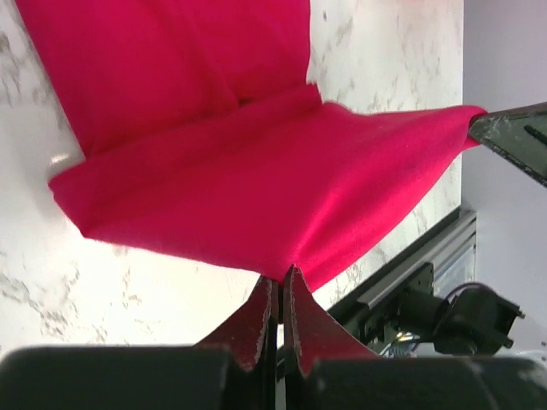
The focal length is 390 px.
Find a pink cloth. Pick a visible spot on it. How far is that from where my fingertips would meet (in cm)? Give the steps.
Where the fingertips would meet: at (281, 273), depth: about 14.9 cm
Pink cloth: at (221, 162), depth: about 27.3 cm
Forward = object depth - fingertip depth = 27.3 - 14.9 = 12.4 cm
Right of the fingertips: about -4.3 cm
Down from the fingertips: about -6.2 cm
Total distance = sqrt(forward^2 + right^2 + down^2) = sqrt(12.4^2 + (-4.3)^2 + (-6.2)^2) = 14.5 cm
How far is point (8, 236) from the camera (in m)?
0.223
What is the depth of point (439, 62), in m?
0.566
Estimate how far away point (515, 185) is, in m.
0.697
